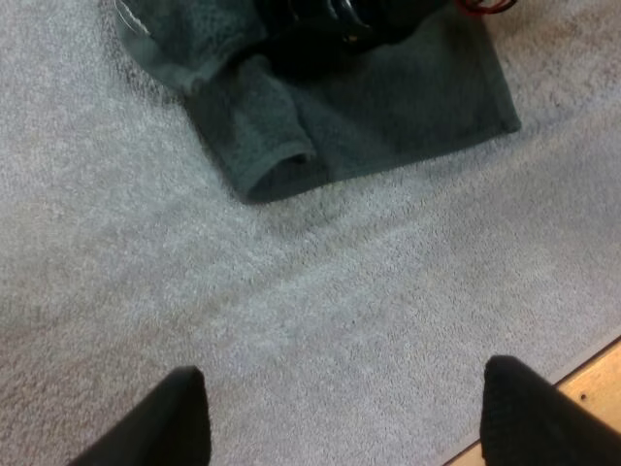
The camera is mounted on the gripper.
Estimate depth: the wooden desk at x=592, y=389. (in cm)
That's 37.7 cm.
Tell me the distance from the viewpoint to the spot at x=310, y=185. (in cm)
It's 35.5 cm away.
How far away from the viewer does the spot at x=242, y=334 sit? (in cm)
Around 33.3 cm.
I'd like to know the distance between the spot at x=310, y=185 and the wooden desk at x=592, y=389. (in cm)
22.0 cm or so.
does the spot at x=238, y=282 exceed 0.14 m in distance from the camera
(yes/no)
yes
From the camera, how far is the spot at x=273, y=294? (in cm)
I'd estimate 34.0 cm.
